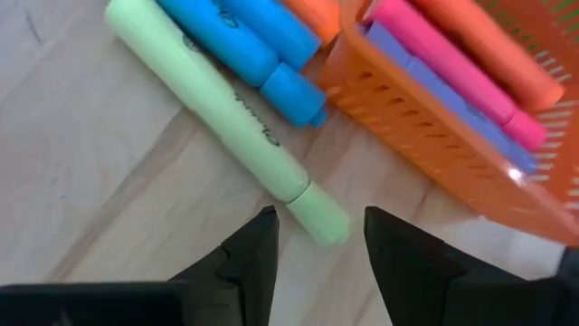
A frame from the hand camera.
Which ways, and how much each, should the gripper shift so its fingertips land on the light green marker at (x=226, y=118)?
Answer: left 3.5 centimetres, up 3.5 centimetres and forward 1.3 centimetres
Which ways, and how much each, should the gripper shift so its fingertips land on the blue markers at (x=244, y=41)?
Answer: left 2.8 centimetres, up 6.2 centimetres and forward 2.3 centimetres
